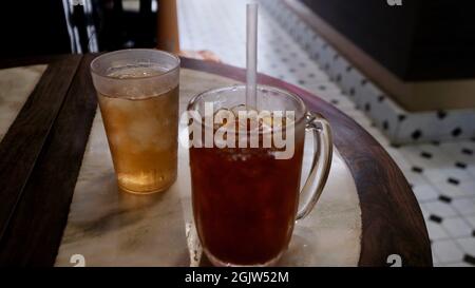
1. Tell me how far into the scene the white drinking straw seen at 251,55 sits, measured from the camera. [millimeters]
The estimated depth of the white drinking straw seen at 251,55 from the camera is 533 mm.
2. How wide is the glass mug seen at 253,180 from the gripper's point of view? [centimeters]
Width-wise, the glass mug seen at 253,180 comes in at 10.3 cm.
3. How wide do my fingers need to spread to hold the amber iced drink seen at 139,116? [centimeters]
The amber iced drink seen at 139,116 measures 6.7 cm across.
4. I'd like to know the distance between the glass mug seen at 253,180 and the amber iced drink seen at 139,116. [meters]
Taking depth into account, the glass mug seen at 253,180 and the amber iced drink seen at 139,116 are 0.136 m apart.
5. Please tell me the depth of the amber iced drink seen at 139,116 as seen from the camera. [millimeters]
The estimated depth of the amber iced drink seen at 139,116 from the camera is 575 mm.
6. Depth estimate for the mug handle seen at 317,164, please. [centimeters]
In camera coordinates, the mug handle seen at 317,164 has a depth of 54.7 cm.
